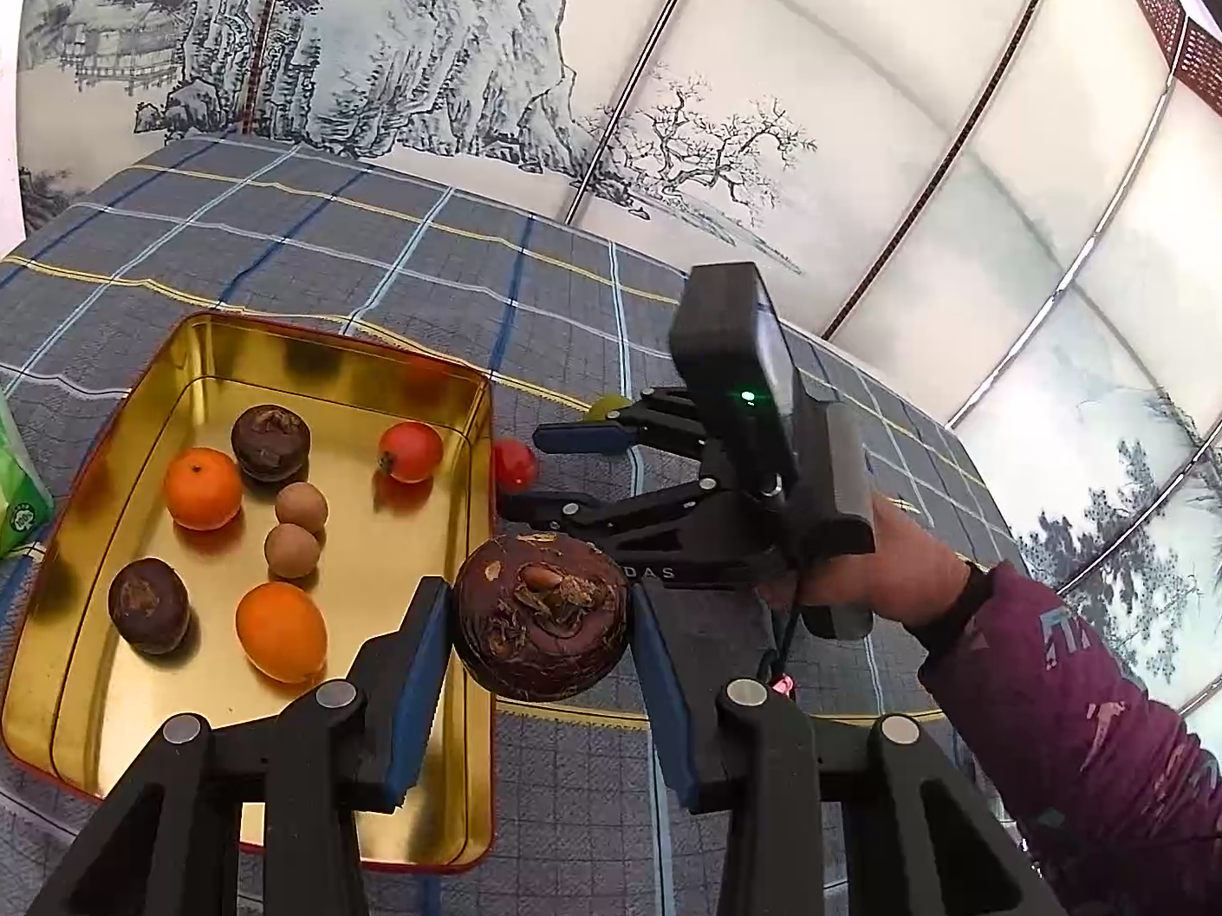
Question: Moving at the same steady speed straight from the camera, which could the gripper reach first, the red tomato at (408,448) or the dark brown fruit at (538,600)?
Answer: the dark brown fruit

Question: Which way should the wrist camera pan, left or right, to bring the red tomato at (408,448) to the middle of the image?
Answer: left

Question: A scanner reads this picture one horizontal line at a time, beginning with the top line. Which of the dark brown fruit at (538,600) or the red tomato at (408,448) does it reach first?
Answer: the red tomato

